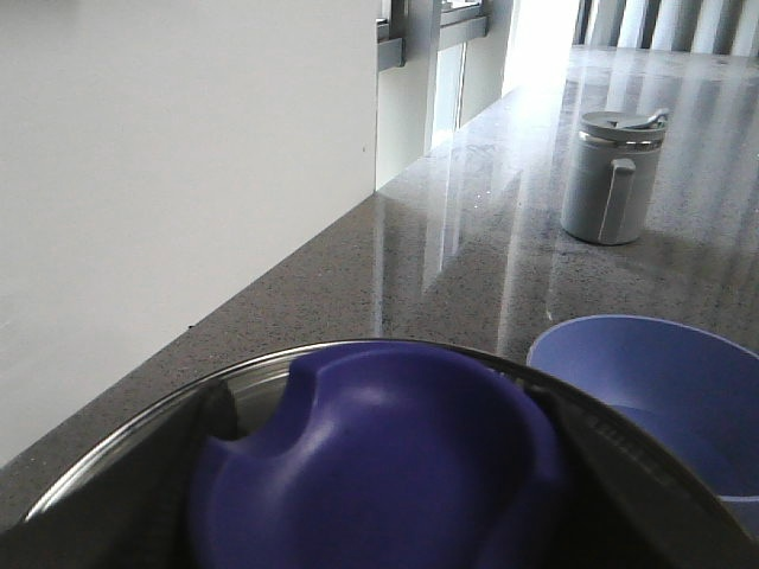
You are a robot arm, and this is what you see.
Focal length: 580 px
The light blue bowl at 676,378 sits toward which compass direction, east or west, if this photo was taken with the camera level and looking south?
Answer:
west
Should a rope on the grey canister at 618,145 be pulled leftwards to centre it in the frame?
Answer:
yes
